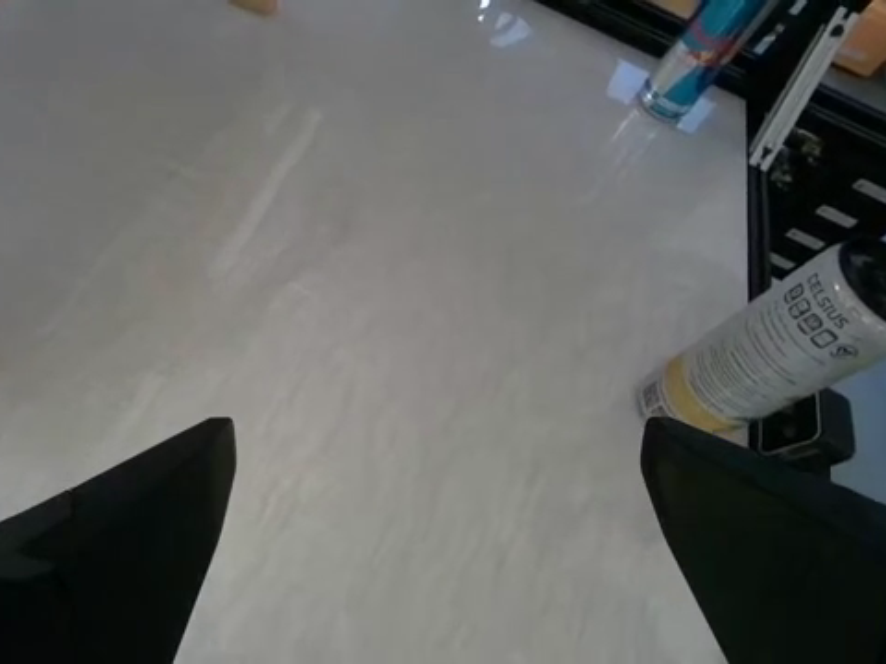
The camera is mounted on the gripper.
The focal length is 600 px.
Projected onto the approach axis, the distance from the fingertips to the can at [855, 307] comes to 15.7 cm.
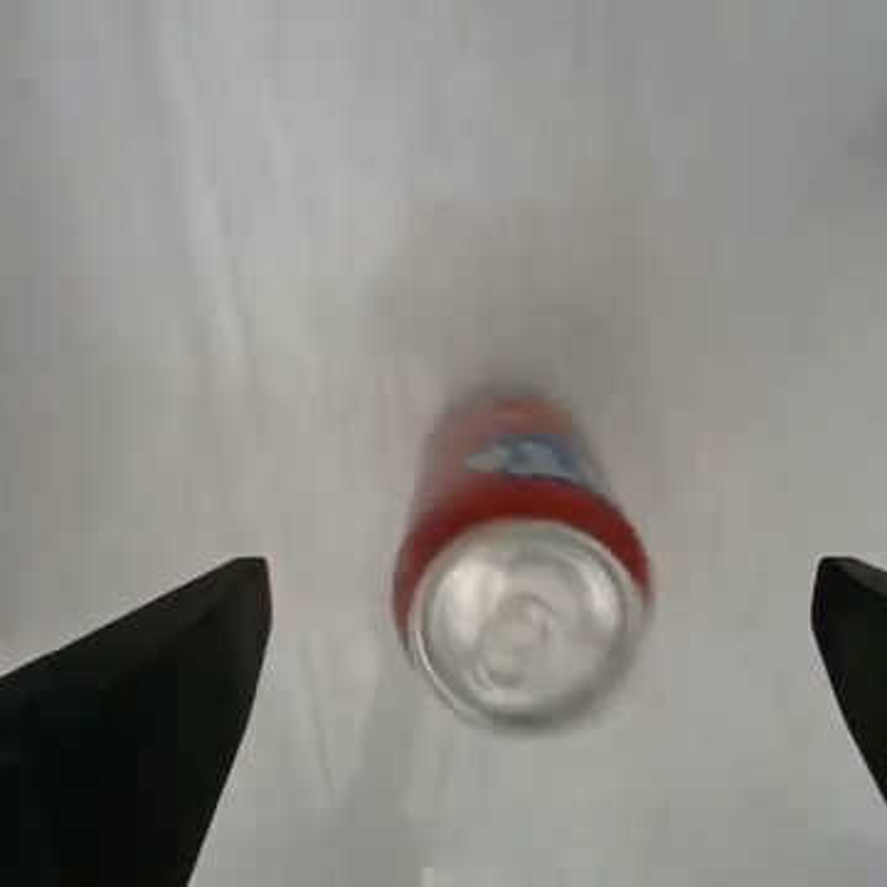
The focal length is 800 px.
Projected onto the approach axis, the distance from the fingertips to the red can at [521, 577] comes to 6.1 cm.
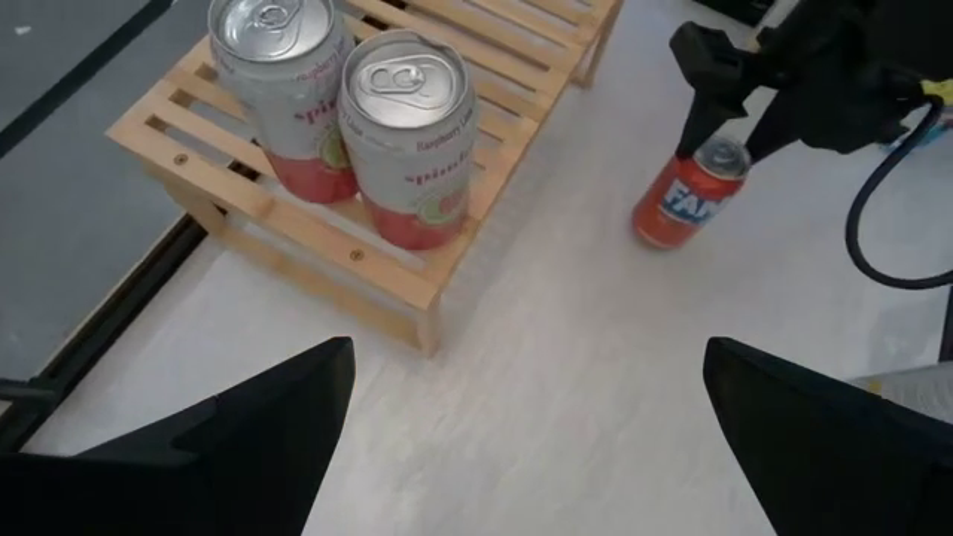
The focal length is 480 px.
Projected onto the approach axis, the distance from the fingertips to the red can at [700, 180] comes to 31.0 cm.
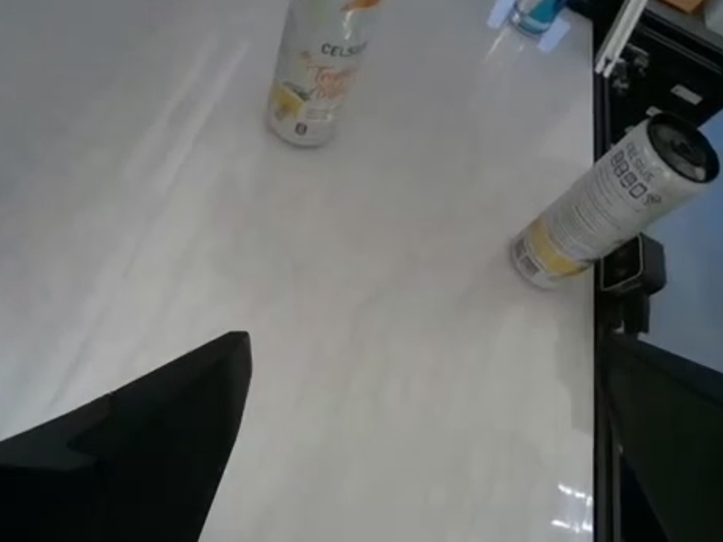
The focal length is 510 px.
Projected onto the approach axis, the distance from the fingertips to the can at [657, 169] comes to 21.0 cm.
